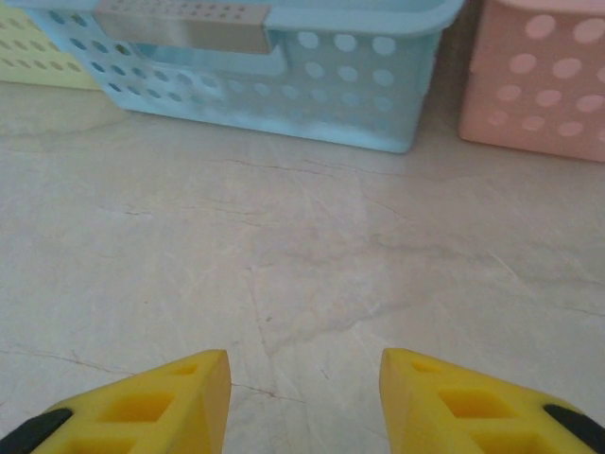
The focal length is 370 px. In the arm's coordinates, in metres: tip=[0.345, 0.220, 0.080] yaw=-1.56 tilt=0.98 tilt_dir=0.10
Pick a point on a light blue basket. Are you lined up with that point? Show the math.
Light blue basket: at (341, 75)
Where the gripper would land if it went straight down: (327, 394)
Error right in the image ≈ 0.017 m
Error up in the image ≈ 0.116 m
Image right, in the arm's axes = (cos(yaw), sin(yaw)) = (cos(-1.56), sin(-1.56)) = (0.011, -1.000)
Image up, in the arm's axes = (-sin(yaw), cos(yaw)) = (1.000, 0.011)
Move = error right × image right + error up × image up = 0.017 × (0.011, -1.000) + 0.116 × (1.000, 0.011) = (0.116, -0.016) m
Goal = tip + move = (0.345, 0.220) + (0.116, -0.016) = (0.461, 0.204) m
Length of the move = √(0.116² + (-0.016)²) = 0.117 m
Lined up (within 0.02 m)? 0.117 ≥ 0.02, so no
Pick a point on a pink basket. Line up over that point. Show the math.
Pink basket: at (534, 98)
Where the gripper would land if it went straight down: (327, 394)
Error right in the image ≈ 0.094 m
Error up in the image ≈ 0.104 m
Image right, in the arm's axes = (cos(yaw), sin(yaw)) = (cos(-1.56), sin(-1.56)) = (0.011, -1.000)
Image up, in the arm's axes = (-sin(yaw), cos(yaw)) = (1.000, 0.011)
Move = error right × image right + error up × image up = 0.094 × (0.011, -1.000) + 0.104 × (1.000, 0.011) = (0.105, -0.093) m
Goal = tip + move = (0.345, 0.220) + (0.105, -0.093) = (0.450, 0.127) m
Length of the move = √(0.105² + (-0.093)²) = 0.140 m
Lined up before moving (within 0.02 m)? 0.140 ≥ 0.02, so no
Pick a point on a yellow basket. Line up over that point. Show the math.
Yellow basket: at (30, 59)
Where the gripper would land if it went straight down: (327, 394)
Error right in the image ≈ -0.185 m
Error up in the image ≈ 0.206 m
Image right, in the arm's axes = (cos(yaw), sin(yaw)) = (cos(-1.56), sin(-1.56)) = (0.011, -1.000)
Image up, in the arm's axes = (-sin(yaw), cos(yaw)) = (1.000, 0.011)
Move = error right × image right + error up × image up = -0.185 × (0.011, -1.000) + 0.206 × (1.000, 0.011) = (0.204, 0.187) m
Goal = tip + move = (0.345, 0.220) + (0.204, 0.187) = (0.549, 0.407) m
Length of the move = √(0.204² + 0.187²) = 0.277 m
Lined up before moving (within 0.02 m)? 0.277 ≥ 0.02, so no
